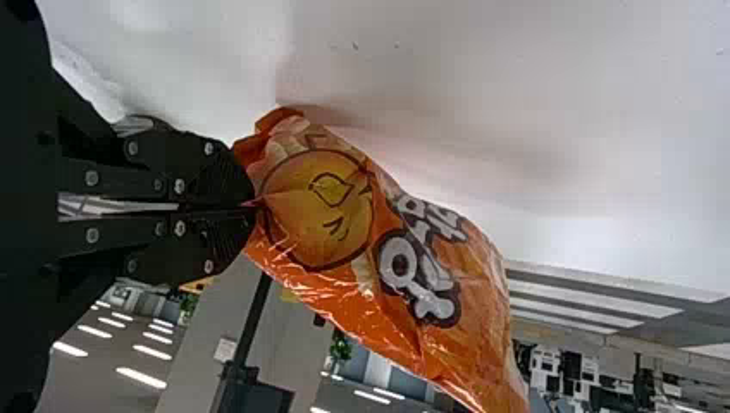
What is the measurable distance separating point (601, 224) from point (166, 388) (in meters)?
2.678

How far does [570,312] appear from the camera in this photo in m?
4.529

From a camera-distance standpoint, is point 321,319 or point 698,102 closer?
point 698,102

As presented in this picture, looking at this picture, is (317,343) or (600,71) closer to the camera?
(600,71)

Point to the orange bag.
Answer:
(414,265)

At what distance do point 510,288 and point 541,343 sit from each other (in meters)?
3.662

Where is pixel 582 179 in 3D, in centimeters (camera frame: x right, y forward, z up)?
(16.1, 28.2, 1.9)

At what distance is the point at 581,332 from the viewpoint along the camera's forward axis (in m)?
5.776

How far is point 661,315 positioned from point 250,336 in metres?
3.972

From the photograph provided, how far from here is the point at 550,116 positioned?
225 millimetres

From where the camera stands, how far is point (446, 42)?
19.4 cm

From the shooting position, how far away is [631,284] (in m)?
2.949

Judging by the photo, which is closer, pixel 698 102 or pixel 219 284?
pixel 698 102

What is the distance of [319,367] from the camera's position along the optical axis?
2.863m

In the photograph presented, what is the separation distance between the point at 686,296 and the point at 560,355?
19.003 feet

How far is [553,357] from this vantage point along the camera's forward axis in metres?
7.888

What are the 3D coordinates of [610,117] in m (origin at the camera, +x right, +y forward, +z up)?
(0.138, 0.214, 0.050)

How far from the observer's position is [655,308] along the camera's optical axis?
11.367ft
